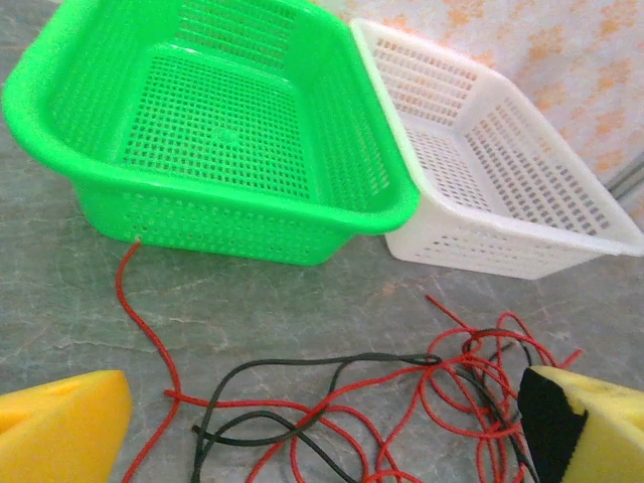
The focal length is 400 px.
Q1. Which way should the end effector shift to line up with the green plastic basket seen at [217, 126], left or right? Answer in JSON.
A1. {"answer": "left"}

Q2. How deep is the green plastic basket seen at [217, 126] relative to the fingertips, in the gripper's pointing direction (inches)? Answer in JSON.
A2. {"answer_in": 13.6}

